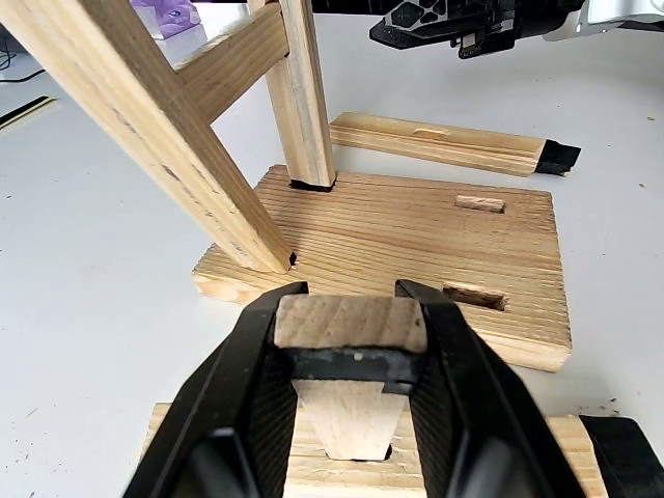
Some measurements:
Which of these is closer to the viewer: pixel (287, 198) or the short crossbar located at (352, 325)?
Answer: The short crossbar located at (352, 325)
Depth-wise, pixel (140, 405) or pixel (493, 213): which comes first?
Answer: Pixel (140, 405)
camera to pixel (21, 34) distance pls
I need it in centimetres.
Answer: 9.2 cm
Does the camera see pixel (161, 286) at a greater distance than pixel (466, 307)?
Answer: Yep
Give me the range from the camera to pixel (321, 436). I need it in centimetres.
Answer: 10.3 cm
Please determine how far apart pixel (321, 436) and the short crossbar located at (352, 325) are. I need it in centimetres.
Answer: 5.6 cm
